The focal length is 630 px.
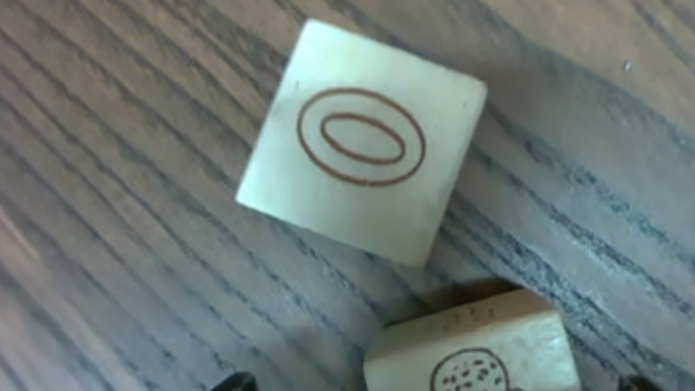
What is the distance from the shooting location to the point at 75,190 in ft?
0.429

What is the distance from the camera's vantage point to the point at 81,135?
131mm

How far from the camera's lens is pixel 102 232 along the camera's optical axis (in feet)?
0.425

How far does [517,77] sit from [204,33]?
0.208 feet

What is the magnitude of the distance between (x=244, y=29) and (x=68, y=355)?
72 mm

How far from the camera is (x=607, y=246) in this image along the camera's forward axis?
115mm

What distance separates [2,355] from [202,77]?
6.6 centimetres

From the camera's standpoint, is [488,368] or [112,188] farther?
[112,188]

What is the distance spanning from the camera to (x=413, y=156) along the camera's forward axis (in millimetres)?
92

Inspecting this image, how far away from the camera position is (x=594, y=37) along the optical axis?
11.8 cm

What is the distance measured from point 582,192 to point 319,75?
0.057m

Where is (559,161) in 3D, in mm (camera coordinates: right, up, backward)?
(42, 7, -118)

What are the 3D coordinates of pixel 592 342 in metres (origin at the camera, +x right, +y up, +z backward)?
(0.047, -0.028, -0.115)

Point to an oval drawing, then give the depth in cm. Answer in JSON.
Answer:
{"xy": [363, 140], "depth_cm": 9.3}

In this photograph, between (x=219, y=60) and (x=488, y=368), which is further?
(x=219, y=60)

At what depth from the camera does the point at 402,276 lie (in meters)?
0.121

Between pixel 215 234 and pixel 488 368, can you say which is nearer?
pixel 488 368

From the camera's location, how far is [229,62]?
0.128 m
